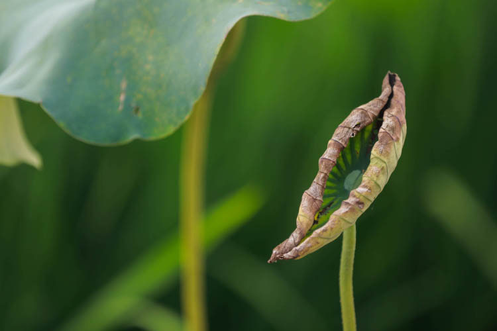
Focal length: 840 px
[request] what is distance of the ridged brown husk at column 370, row 176 to the camera
A rough figure will do. Spell it out.
[reply] Forty-nine centimetres
[request] Depth of the spot at column 353, row 169 from the viewer? A rough figure will do. Spell it out.
[reply] Fifty-five centimetres
[request] Find the depth of the spot at column 346, row 261. A rough figure will do. Spell it out.
[reply] Fifty-two centimetres
[request] Measure how far the ridged brown husk at column 370, row 176 and the spot at column 344, row 159 are from each other. A rough figure will do. Spell it out.
[reply] Five centimetres
